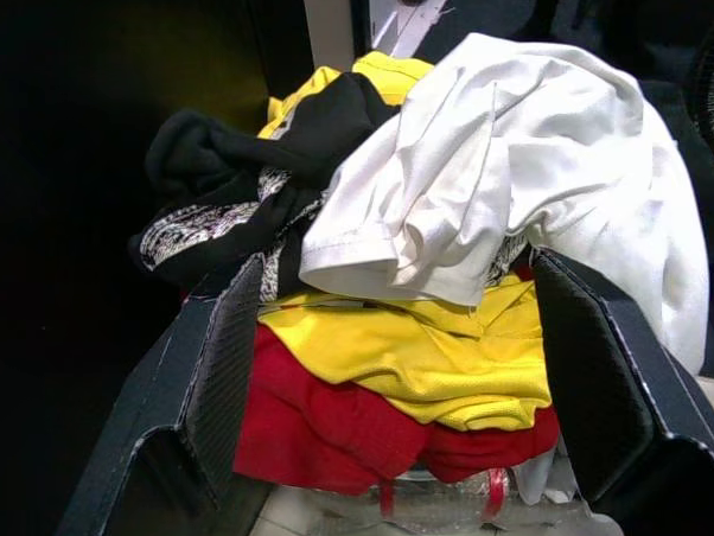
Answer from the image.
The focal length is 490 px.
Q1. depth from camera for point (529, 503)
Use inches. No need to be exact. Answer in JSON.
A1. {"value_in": 21}

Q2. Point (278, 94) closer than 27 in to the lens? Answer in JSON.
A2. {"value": true}

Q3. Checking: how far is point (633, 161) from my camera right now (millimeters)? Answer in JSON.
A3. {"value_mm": 264}

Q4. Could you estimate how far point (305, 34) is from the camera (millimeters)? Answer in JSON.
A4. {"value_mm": 515}

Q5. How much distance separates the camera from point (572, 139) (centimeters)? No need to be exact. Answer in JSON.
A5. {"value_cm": 27}

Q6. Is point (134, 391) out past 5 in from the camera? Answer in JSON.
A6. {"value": false}

